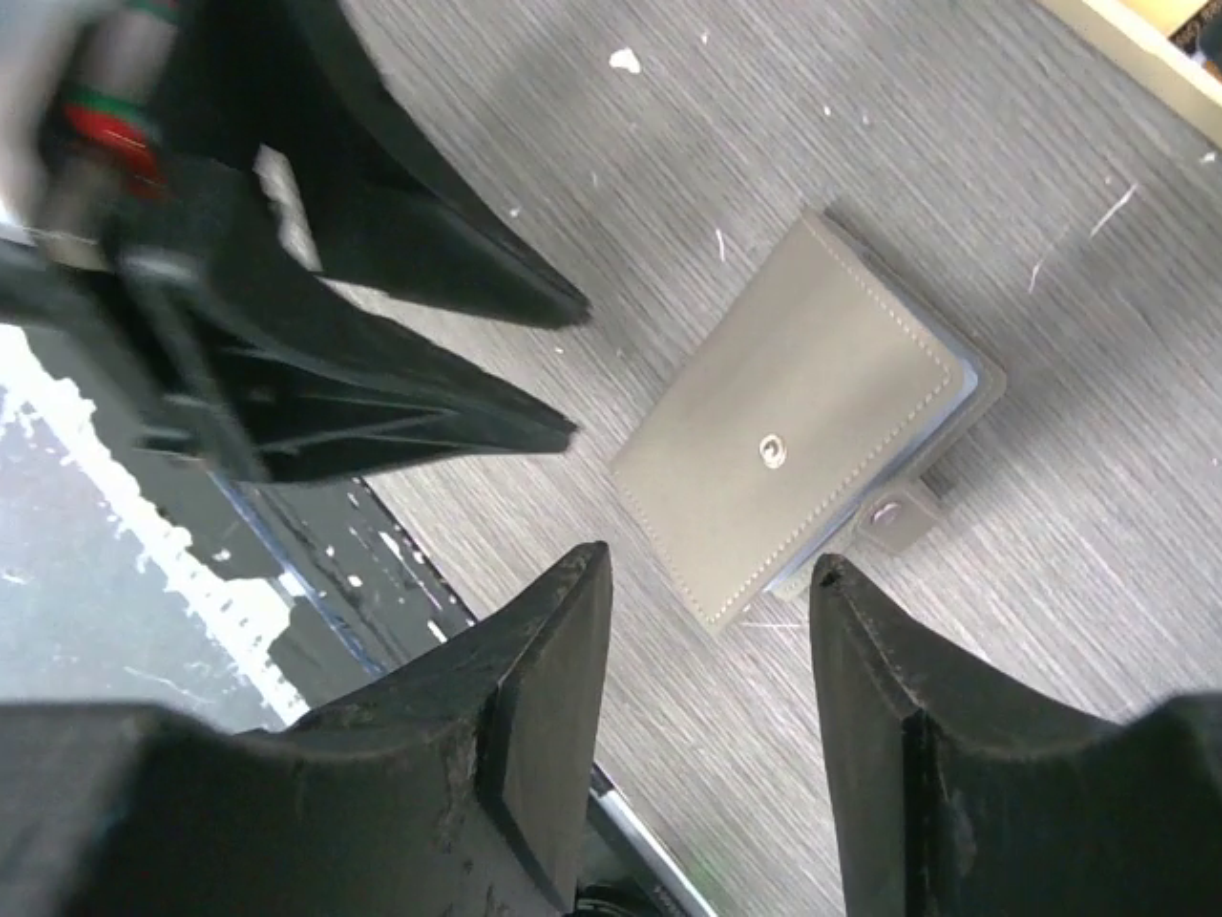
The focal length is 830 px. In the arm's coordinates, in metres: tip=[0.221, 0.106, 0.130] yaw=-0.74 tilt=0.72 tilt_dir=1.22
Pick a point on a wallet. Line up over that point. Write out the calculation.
Wallet: pixel (831, 386)
Going straight down, the gripper lands at: (799, 479)
Gap right in the picture ≈ 0.007 m
Gap up in the picture ≈ 0.024 m
Picture right, in the arm's axes = (cos(yaw), sin(yaw)) = (cos(-0.74), sin(-0.74)) = (0.738, -0.674)
Picture up, in the arm's axes = (-sin(yaw), cos(yaw)) = (0.674, 0.738)
Move = gap right * picture right + gap up * picture up = 0.007 * (0.738, -0.674) + 0.024 * (0.674, 0.738) = (0.021, 0.013) m
Target = tip + move = (0.221, 0.106) + (0.021, 0.013) = (0.242, 0.119) m
Distance to move = sqrt(0.021^2 + 0.013^2) = 0.025 m
Already lined up (within 0.02 m)? 0.025 >= 0.02, so no
